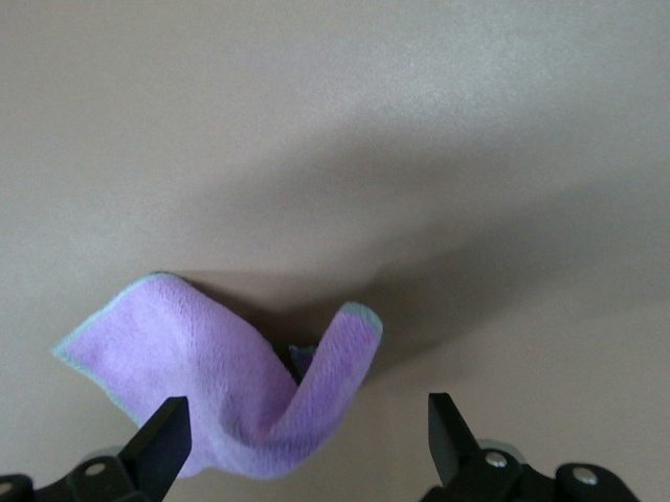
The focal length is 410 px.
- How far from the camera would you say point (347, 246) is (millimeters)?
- approximately 217 millimeters
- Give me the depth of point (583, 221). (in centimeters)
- approximately 19.2 centimeters
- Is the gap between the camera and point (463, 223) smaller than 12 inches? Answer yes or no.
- yes
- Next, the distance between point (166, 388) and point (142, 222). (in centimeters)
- approximately 10.4 centimeters
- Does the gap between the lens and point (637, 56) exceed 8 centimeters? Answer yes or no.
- yes
